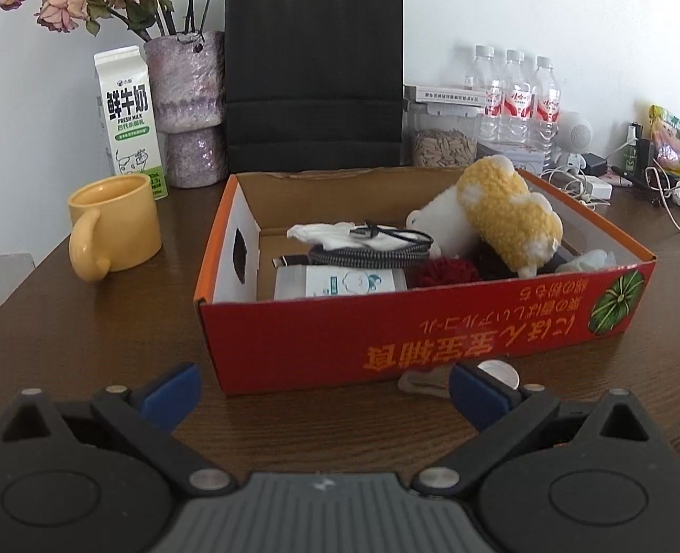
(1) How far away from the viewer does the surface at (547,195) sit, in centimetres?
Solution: 37.0 centimetres
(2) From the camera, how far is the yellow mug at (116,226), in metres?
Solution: 0.330 metres
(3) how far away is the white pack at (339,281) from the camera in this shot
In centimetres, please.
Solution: 24.5 centimetres
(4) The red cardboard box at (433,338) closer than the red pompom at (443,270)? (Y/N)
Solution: Y
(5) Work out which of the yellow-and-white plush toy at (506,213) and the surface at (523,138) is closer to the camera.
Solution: the yellow-and-white plush toy at (506,213)
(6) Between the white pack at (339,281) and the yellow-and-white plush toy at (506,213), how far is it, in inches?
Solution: 5.2 inches
